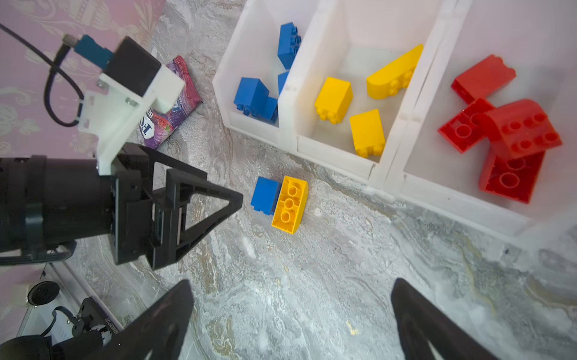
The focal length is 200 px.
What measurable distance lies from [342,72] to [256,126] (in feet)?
0.46

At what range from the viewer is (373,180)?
8.40 inches

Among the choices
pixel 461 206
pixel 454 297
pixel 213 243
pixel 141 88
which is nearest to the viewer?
pixel 141 88

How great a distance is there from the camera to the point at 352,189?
256 mm

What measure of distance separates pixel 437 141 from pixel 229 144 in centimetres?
29.4

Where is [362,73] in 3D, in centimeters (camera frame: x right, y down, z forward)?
(10.1, -13.0, 27.4)

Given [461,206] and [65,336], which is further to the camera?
[65,336]

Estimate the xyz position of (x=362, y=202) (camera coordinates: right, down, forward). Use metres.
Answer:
(0.091, 0.030, 0.248)

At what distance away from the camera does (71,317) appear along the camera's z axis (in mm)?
401

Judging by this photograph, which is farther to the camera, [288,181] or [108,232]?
[288,181]

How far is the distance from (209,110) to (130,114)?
0.24m

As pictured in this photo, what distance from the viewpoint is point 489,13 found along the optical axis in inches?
7.02

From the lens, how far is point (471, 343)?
0.06m

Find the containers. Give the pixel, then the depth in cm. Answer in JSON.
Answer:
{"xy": [379, 174], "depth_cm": 20.6}

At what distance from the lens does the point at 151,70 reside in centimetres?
15.2

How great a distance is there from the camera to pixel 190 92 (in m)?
0.38

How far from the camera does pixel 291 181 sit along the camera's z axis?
0.27m

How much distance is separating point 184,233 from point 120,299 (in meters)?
0.36
